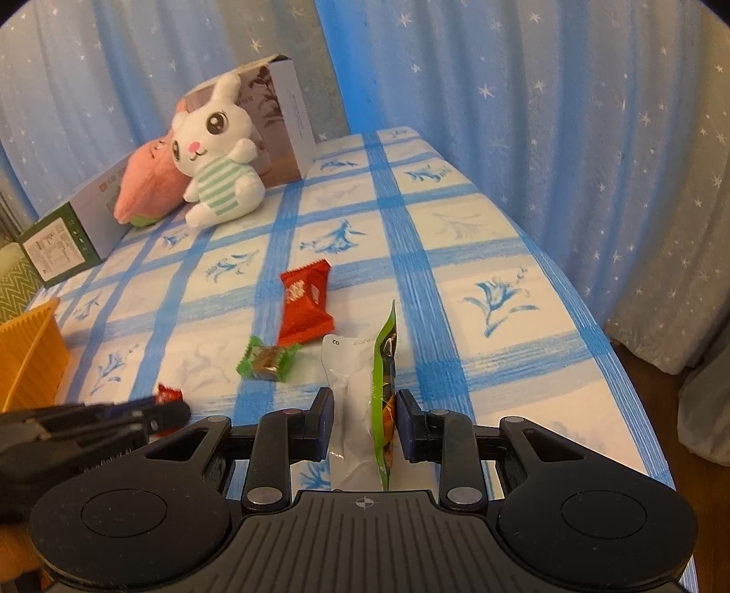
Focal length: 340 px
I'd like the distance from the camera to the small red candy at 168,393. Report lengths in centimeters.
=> Its depth is about 21.1 cm.
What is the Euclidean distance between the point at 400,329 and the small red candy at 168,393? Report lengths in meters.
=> Somewhere around 0.172 m.
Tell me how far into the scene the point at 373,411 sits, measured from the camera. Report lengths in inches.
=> Somewhere near 5.2 in.
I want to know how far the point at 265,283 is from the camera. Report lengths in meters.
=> About 0.299 m.
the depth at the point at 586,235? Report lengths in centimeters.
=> Approximately 67.7 cm.
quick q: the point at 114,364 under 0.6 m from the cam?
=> Yes.
